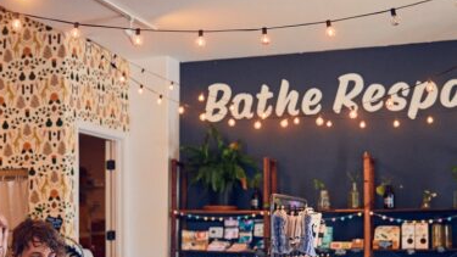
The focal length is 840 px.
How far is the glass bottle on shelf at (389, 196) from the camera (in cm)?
738.9
